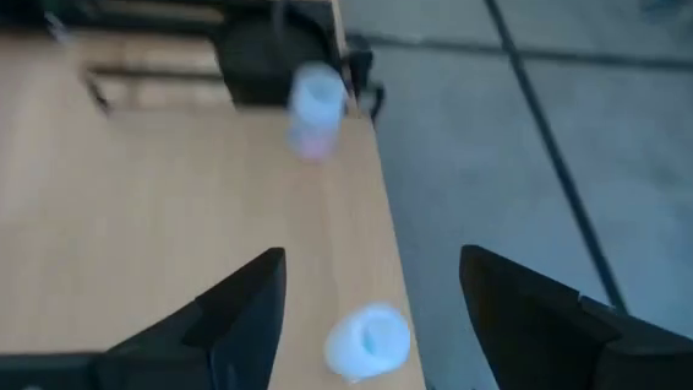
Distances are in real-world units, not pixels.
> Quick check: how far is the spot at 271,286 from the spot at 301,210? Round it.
About 11 inches.
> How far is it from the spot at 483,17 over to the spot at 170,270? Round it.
About 87 inches.
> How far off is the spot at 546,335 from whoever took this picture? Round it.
About 3 inches.
